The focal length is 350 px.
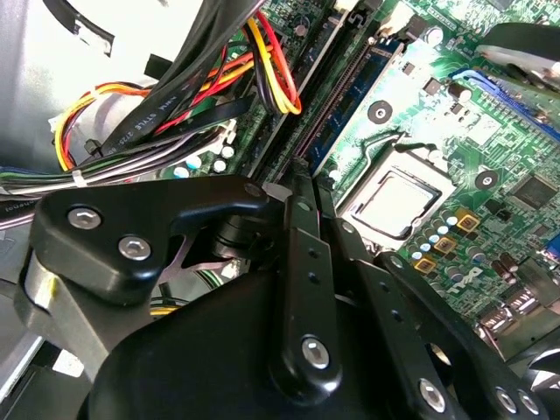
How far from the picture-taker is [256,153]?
15.5 centimetres

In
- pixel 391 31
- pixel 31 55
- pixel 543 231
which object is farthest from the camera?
pixel 543 231

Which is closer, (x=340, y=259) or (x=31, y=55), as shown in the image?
(x=340, y=259)

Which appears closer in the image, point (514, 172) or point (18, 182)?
point (18, 182)

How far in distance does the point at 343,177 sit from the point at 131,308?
0.139 metres

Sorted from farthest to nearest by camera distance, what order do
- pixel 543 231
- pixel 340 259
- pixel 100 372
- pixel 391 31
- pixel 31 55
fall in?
pixel 543 231, pixel 31 55, pixel 391 31, pixel 340 259, pixel 100 372

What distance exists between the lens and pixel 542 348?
184 millimetres

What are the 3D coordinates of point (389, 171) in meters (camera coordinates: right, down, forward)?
(0.058, -0.019, 0.181)

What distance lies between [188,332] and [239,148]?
0.119 metres

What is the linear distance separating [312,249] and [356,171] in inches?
3.88

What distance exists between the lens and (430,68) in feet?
0.515

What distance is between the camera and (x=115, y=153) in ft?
0.386

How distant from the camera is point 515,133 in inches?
6.85

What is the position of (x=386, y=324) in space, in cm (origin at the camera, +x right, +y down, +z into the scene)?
(2.5, 2.7, 7.9)

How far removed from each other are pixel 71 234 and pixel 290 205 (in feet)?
0.225

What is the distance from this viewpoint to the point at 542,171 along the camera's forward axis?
0.609ft

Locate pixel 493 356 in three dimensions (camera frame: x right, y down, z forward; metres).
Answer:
(0.056, 0.039, 0.090)

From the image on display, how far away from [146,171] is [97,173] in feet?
0.051

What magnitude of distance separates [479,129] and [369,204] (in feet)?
0.216

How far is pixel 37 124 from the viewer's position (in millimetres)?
192

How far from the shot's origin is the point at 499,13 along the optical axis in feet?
0.477

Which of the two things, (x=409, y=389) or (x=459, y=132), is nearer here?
(x=409, y=389)

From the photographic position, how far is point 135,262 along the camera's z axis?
0.222 ft
